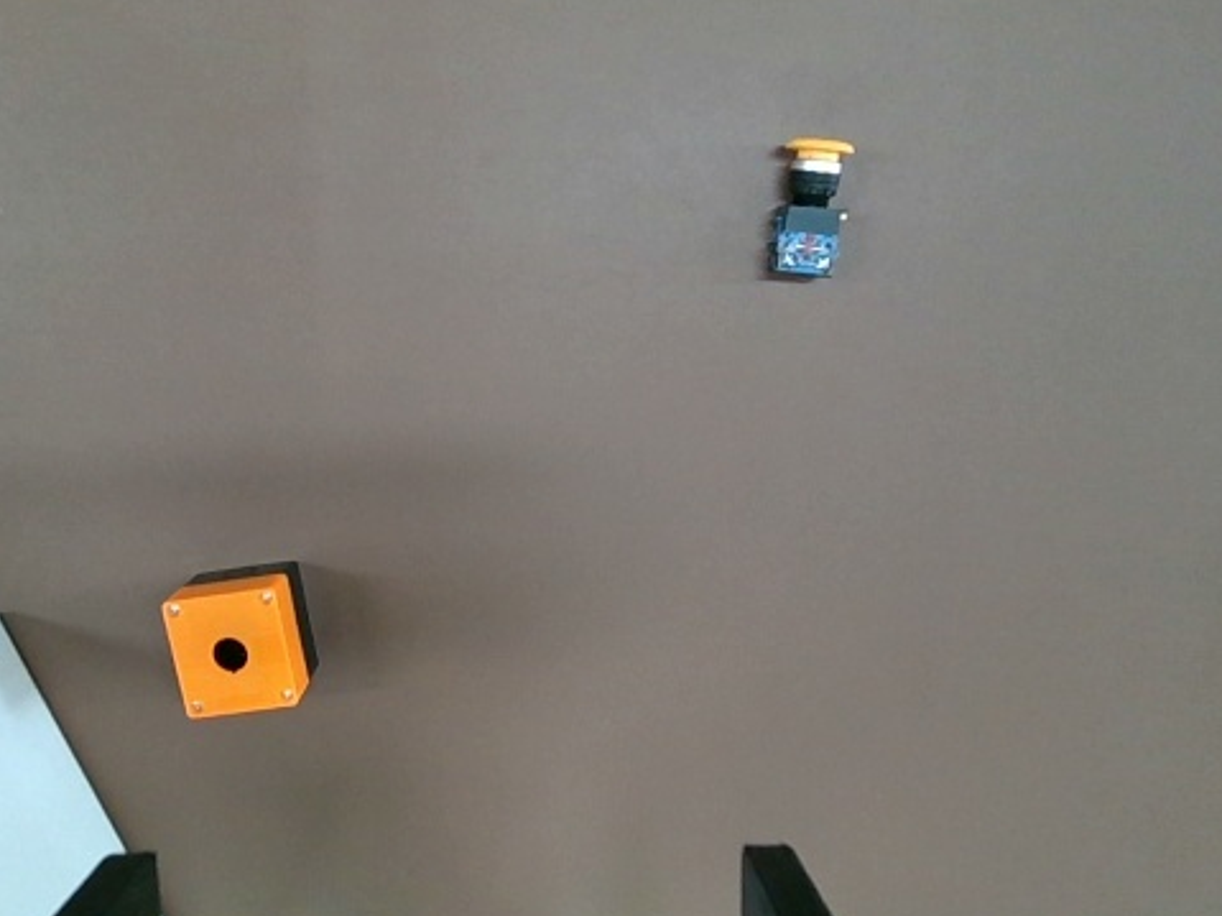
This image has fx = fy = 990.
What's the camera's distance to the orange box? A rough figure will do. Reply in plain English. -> I'd say 60 cm.
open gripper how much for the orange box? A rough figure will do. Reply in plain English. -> 8 cm wide.
